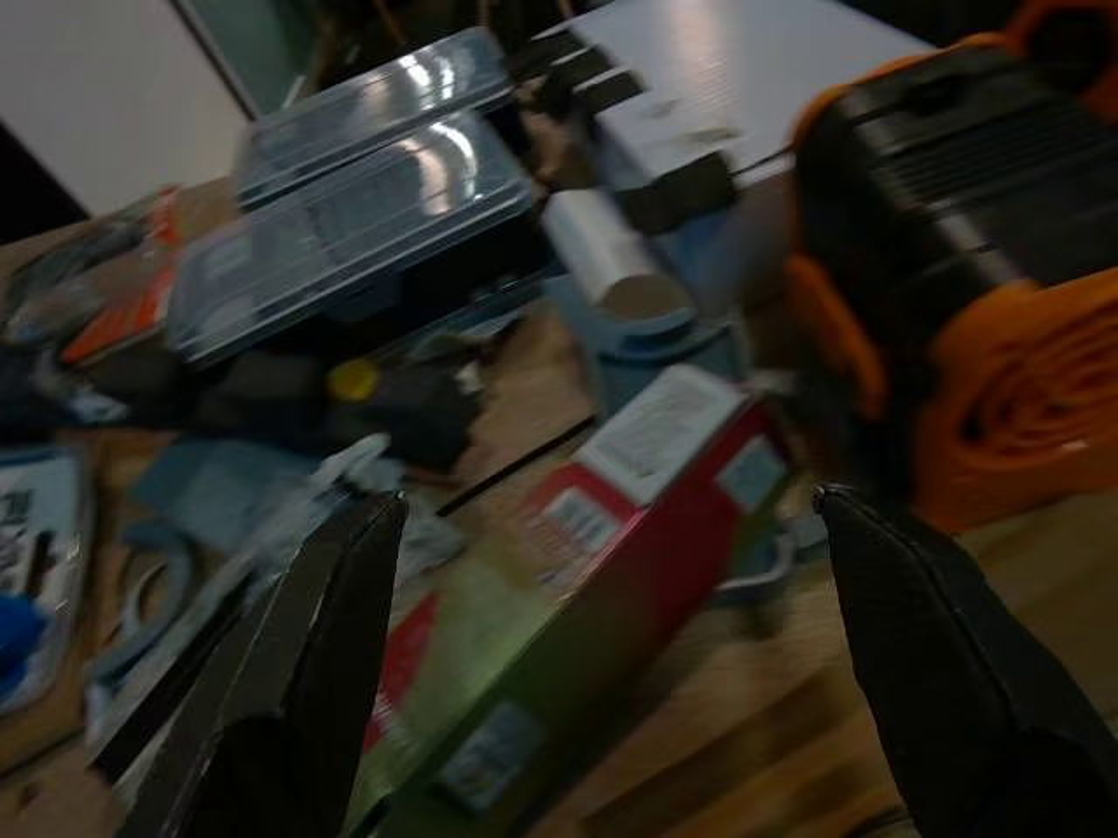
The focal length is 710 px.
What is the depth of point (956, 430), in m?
0.138
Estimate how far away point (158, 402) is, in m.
0.249
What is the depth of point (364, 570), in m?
0.086
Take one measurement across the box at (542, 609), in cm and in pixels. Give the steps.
Physical size ≈ 5.1 cm
Edges: (470, 548), (630, 683)
Size in pixels = √((630 − 470)² + (683 − 548)²) = 209 px
